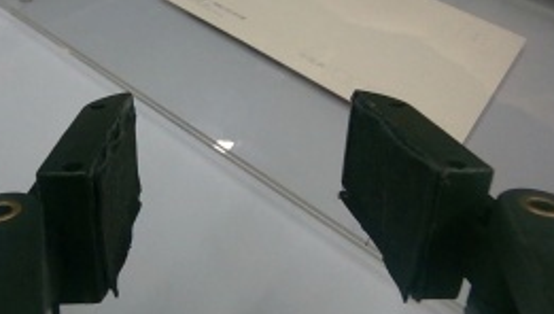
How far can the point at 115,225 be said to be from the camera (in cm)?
8.2

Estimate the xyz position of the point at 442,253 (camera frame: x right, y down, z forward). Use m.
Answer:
(0.028, 0.017, 0.085)

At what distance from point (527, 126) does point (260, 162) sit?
0.464ft

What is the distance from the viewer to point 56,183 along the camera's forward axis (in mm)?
72

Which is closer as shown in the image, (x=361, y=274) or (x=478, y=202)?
(x=478, y=202)

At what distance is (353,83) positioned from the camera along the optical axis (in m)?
0.24

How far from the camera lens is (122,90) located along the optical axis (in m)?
0.20

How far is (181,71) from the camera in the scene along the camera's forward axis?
223mm

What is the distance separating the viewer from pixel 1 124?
0.18 meters

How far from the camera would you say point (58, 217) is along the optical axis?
73mm

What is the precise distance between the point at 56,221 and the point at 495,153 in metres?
0.21

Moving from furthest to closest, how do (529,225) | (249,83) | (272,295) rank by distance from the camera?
(249,83) > (272,295) > (529,225)

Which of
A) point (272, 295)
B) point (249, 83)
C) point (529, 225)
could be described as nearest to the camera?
point (529, 225)

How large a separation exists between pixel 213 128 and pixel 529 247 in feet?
0.48

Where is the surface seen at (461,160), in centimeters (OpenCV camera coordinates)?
(3.1, 0.0, 8.4)

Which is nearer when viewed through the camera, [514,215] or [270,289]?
[514,215]

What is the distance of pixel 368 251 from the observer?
17.6 cm

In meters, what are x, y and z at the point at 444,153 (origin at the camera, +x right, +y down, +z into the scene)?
(0.029, -0.001, 0.086)

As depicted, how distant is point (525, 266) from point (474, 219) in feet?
0.05

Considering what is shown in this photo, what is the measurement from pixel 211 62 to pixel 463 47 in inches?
5.99

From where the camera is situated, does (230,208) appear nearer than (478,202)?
No

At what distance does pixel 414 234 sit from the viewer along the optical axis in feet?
0.28

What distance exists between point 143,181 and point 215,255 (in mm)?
42
